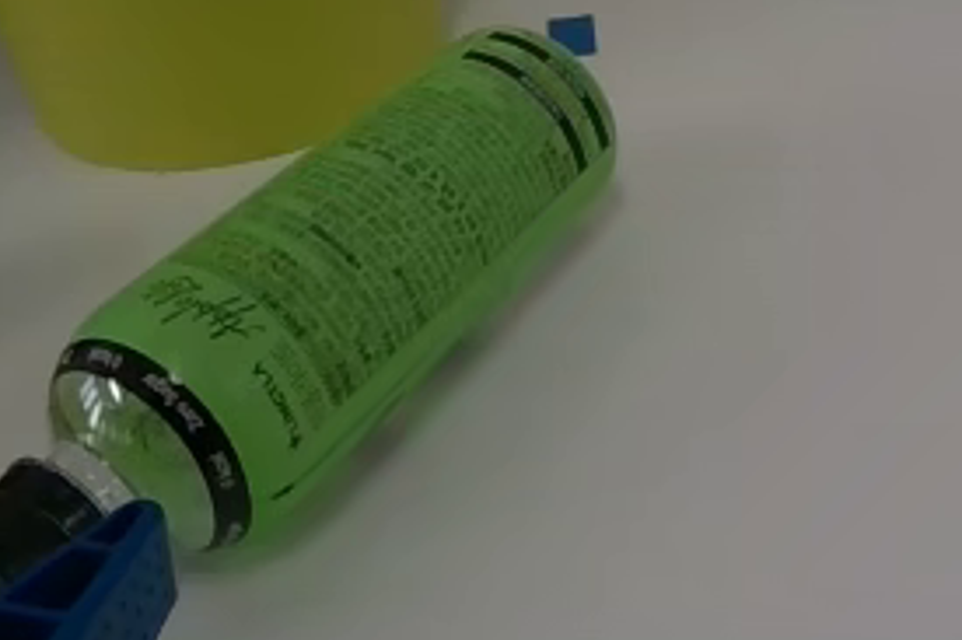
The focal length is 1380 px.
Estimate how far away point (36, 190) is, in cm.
47.3
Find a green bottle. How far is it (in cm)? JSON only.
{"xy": [232, 379], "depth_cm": 28.7}
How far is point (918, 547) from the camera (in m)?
0.30
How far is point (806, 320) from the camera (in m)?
0.37
